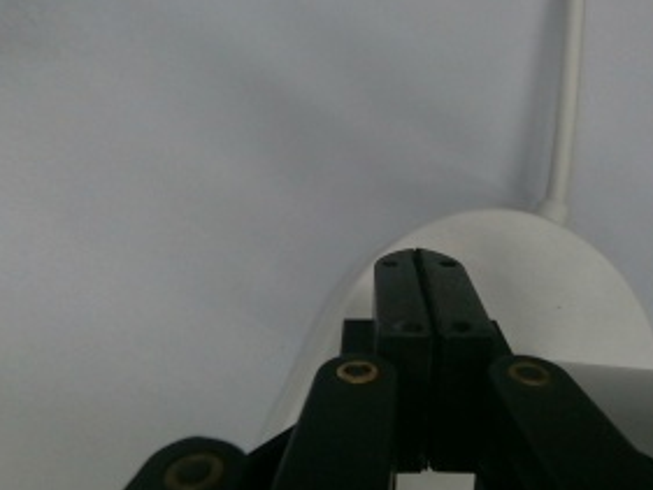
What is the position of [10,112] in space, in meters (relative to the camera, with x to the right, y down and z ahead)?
(-0.086, -0.036, 0.145)

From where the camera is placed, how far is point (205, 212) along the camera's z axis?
149mm

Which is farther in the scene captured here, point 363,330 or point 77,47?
point 77,47

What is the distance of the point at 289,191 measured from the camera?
155mm

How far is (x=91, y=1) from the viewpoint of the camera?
0.154 meters

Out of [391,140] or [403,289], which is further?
[391,140]

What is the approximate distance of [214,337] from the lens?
144 mm

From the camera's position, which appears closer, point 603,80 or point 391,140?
point 391,140

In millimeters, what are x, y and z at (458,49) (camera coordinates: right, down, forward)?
(46, -68, 174)

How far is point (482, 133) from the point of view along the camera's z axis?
17.0 cm

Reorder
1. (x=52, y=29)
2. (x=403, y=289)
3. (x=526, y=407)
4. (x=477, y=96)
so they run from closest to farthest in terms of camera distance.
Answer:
(x=526, y=407) < (x=403, y=289) < (x=52, y=29) < (x=477, y=96)

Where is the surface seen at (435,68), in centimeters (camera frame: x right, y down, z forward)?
(3.8, -6.0, 17.1)

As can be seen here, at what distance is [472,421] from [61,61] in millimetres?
146

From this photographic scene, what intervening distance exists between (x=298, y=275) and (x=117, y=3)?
3.83 inches

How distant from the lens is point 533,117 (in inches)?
6.89

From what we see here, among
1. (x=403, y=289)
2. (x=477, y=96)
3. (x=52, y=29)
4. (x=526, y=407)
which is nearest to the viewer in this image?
(x=526, y=407)

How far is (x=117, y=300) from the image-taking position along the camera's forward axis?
0.463 feet

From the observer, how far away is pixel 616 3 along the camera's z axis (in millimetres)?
191

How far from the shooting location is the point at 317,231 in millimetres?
154

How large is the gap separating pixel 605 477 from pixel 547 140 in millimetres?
149

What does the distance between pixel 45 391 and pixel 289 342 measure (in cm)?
6.4

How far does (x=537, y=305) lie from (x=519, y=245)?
1.7 cm

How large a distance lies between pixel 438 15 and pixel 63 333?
0.154 m
